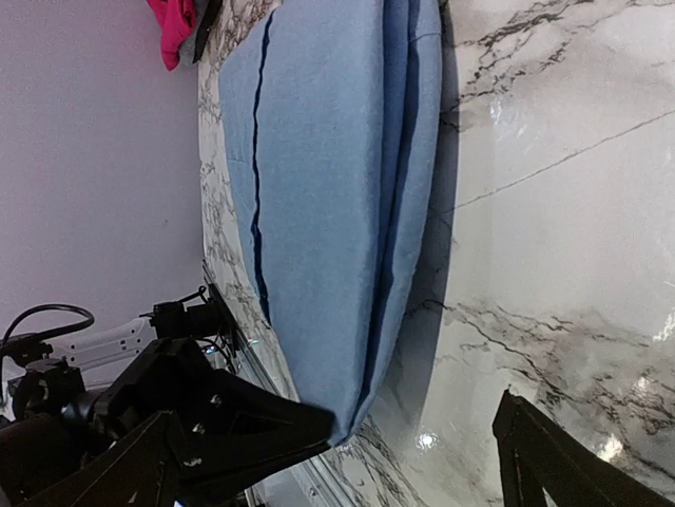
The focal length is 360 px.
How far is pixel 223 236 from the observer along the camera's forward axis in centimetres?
55.4

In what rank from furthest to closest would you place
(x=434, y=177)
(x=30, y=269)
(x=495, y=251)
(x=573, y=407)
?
(x=30, y=269) → (x=434, y=177) → (x=495, y=251) → (x=573, y=407)

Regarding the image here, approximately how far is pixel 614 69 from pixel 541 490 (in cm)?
11.6

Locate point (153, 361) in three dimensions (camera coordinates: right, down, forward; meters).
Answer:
(-0.091, 0.058, 0.168)

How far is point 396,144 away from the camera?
0.417 ft

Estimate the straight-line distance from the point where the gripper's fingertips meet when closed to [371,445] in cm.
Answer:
14.5

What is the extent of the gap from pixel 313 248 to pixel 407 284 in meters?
0.053

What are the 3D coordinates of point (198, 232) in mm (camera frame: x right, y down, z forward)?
(-294, -41, 787)

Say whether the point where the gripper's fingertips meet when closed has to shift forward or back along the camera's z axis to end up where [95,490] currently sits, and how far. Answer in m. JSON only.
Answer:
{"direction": "back", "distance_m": 0.041}

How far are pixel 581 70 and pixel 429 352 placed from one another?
128mm

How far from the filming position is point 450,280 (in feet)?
0.460

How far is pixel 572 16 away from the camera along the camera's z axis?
0.074 metres

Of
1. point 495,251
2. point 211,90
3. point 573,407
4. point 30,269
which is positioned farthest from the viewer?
point 30,269

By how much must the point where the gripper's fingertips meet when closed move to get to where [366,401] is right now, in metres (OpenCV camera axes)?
(0.015, 0.013, 0.053)

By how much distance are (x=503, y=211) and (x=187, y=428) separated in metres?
0.168

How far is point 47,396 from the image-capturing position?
0.645 feet

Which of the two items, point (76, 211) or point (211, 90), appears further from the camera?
point (76, 211)

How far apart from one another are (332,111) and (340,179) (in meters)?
0.030

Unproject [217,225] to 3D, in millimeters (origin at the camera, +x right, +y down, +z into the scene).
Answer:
(-186, -43, 589)

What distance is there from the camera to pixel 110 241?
0.692 meters

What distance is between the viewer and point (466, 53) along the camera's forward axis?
0.374ft

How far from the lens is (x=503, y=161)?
0.361ft

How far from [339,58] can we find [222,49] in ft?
1.342

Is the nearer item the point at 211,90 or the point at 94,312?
the point at 211,90

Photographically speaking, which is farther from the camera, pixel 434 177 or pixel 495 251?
pixel 434 177

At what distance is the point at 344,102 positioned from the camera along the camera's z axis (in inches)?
5.42

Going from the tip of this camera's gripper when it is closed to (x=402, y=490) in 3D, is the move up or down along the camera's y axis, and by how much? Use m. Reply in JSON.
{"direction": "down", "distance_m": 0.094}
